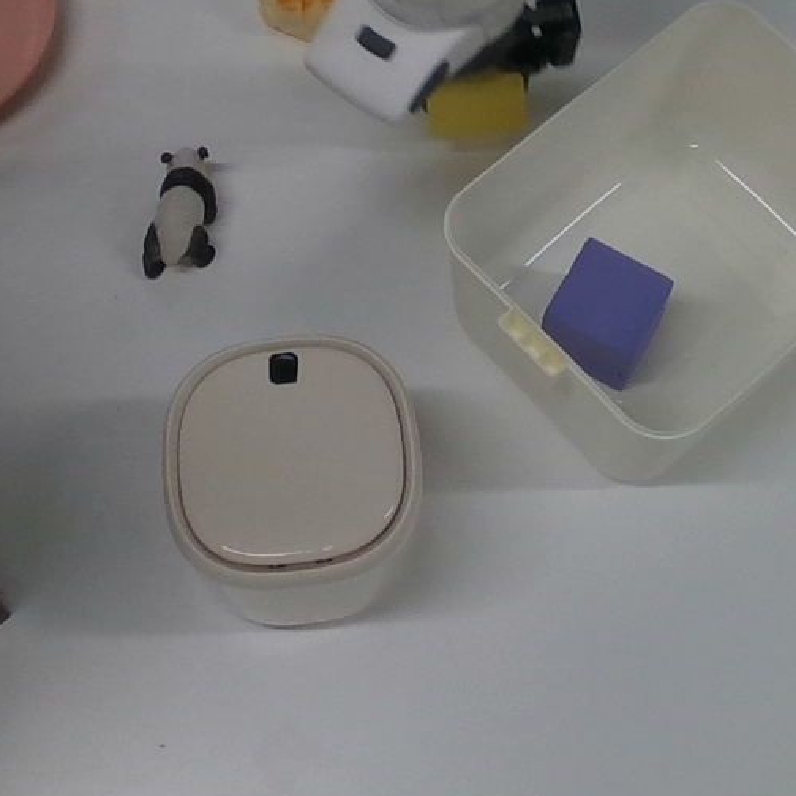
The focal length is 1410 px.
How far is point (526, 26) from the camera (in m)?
0.820
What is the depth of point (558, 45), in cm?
84.5
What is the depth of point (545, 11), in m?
0.828
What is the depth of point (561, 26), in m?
0.828
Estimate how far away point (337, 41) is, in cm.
72.6
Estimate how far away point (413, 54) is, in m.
0.715
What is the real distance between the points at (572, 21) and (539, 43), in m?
0.054
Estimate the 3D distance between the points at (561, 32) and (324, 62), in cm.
16.7
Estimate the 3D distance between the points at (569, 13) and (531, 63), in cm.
5.4
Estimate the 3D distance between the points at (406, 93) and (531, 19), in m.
0.141
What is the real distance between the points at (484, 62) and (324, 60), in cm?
10.2
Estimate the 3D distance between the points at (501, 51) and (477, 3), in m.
0.094
